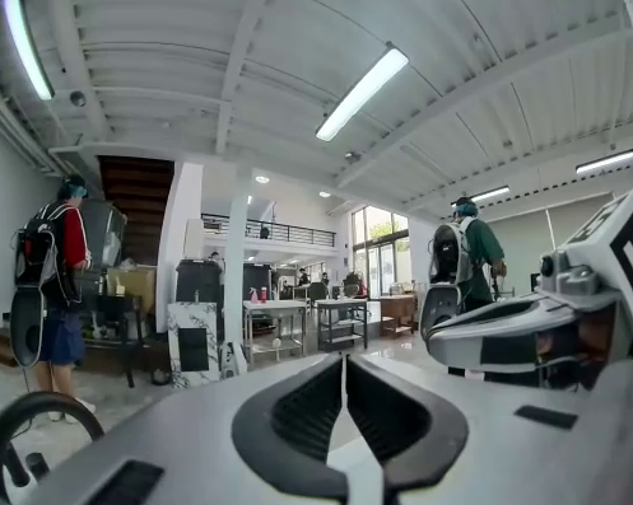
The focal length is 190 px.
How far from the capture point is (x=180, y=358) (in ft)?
5.185

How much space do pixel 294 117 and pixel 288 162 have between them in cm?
91.4

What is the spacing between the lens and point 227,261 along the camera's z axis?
7.816ft

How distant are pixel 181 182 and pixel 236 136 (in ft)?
3.509

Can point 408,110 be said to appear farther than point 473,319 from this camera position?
Yes

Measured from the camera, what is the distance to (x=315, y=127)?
2.295m

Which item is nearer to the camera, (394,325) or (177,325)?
(177,325)

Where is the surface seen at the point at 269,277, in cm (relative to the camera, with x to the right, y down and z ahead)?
(-72.4, 38.6, 292.9)

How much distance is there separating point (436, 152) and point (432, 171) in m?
0.554

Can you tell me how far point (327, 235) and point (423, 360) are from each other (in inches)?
172.81

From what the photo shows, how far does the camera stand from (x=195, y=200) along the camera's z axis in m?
4.020

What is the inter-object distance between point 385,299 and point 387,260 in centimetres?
170.8

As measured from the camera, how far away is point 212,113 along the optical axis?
198.2 cm

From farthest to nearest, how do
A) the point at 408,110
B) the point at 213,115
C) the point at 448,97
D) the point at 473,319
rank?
the point at 213,115 → the point at 408,110 → the point at 448,97 → the point at 473,319

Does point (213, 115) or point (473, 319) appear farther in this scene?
point (213, 115)

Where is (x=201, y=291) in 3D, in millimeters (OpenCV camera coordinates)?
(-1578, 525, 2466)

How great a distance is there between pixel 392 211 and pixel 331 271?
261.9cm

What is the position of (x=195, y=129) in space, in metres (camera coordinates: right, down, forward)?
(-1.672, -1.660, 2.197)

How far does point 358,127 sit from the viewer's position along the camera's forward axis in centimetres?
222.4

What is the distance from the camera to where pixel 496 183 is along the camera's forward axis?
8.862ft

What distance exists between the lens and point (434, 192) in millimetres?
3554

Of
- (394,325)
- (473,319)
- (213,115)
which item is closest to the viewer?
(473,319)

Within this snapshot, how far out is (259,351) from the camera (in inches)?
86.13
